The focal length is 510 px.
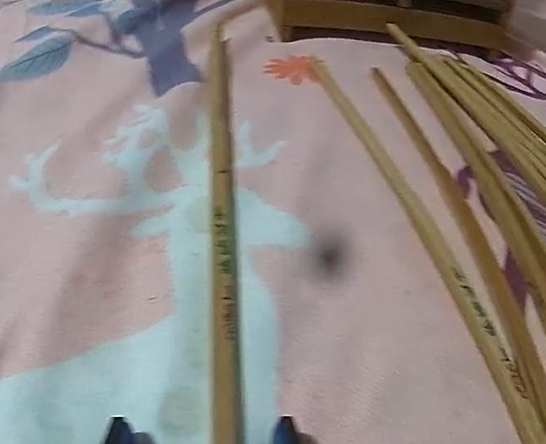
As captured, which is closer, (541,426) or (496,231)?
(541,426)

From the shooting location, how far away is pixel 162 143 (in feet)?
0.629

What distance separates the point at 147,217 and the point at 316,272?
2.30 inches

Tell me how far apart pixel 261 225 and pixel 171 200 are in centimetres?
3.2

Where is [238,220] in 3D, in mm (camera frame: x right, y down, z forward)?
(-11, -1, 169)

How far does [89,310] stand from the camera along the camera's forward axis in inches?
5.49

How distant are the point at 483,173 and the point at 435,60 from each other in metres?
0.092

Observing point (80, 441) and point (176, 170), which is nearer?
point (80, 441)

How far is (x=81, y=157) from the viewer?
0.183 m

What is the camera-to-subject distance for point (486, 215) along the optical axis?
187 mm

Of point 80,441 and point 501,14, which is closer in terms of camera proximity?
point 80,441

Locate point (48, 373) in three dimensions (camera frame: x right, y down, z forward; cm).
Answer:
(-6.1, 4.0, 12.4)

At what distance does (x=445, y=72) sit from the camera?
251mm

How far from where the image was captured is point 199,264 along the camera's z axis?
0.155 meters

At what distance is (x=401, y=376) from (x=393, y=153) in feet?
0.324

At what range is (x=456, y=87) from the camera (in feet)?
0.793

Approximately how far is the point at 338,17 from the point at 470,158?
11.4 centimetres

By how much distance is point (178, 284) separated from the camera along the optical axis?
0.489 ft

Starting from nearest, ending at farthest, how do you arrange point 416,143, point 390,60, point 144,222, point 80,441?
point 80,441
point 144,222
point 416,143
point 390,60

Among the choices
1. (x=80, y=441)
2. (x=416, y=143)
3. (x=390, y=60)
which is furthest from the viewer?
(x=390, y=60)

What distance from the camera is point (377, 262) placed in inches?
6.43

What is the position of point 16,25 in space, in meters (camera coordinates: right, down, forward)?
(-0.150, -0.127, 0.265)
